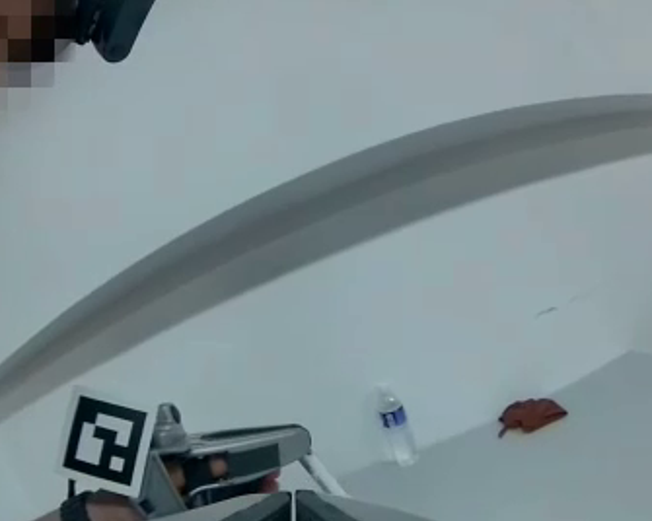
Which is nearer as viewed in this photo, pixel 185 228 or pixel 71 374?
pixel 185 228

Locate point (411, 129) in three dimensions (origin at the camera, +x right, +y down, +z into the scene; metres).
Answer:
(0.172, -0.267, 0.601)

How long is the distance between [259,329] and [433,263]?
443mm

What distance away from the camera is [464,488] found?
43.9 cm

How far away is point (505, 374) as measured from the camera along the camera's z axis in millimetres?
659

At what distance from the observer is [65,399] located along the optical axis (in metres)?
0.65

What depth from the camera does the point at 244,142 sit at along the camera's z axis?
2.011ft

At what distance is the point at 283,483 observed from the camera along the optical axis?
2.029ft

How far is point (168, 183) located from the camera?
605 millimetres

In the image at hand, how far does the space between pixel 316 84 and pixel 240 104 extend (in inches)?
6.50

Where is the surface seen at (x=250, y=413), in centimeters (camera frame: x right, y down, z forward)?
(-18.7, 37.7, 64.8)

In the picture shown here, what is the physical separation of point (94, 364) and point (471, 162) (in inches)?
46.33

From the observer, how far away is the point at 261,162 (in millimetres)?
603

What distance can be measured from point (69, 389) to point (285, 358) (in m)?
0.73

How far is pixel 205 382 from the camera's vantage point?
66.1 cm

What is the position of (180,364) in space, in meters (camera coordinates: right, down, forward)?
(-0.380, 0.257, 0.669)

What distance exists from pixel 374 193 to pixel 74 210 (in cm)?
74.5

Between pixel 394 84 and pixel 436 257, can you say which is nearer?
pixel 394 84

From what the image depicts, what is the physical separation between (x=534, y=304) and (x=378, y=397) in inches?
18.23

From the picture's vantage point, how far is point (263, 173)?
0.60m
